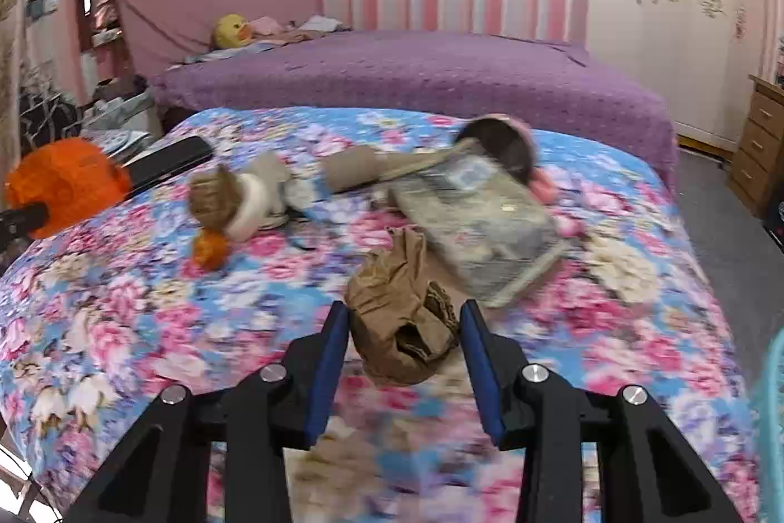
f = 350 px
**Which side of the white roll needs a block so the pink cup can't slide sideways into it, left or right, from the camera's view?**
Right

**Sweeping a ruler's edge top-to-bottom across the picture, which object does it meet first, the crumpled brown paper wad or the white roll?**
The white roll

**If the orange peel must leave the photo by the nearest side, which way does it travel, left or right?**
Left

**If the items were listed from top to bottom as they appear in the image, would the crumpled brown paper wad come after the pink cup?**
Yes

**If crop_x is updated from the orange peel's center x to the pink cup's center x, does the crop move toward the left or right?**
Right

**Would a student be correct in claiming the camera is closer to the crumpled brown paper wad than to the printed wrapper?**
Yes

